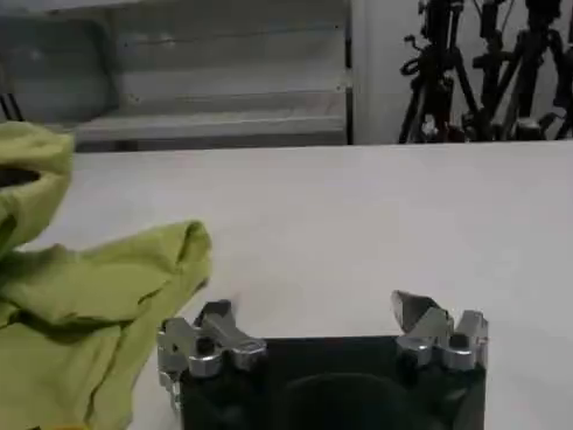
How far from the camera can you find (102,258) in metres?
0.348

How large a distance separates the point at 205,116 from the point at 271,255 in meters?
0.967

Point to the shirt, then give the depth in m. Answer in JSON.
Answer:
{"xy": [49, 304], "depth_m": 0.289}

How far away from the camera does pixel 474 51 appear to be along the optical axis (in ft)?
4.224

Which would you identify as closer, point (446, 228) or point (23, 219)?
point (23, 219)

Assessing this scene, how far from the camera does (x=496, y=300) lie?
270 mm

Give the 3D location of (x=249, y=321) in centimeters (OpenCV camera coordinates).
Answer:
(-2.7, 7.8, 28.2)

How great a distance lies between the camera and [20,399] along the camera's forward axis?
241mm

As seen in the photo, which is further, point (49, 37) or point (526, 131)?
point (49, 37)

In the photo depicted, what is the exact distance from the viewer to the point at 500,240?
1.115 feet

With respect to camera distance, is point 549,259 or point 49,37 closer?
point 549,259

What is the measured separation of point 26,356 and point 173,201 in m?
0.257

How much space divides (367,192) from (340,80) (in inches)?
39.40

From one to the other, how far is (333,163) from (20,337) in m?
0.415

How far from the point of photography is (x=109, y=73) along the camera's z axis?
1.493 m

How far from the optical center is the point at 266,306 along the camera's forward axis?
295mm

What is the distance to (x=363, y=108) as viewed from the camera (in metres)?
1.433

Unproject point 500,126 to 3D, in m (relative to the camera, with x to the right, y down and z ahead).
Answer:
(0.618, -0.254, 1.080)
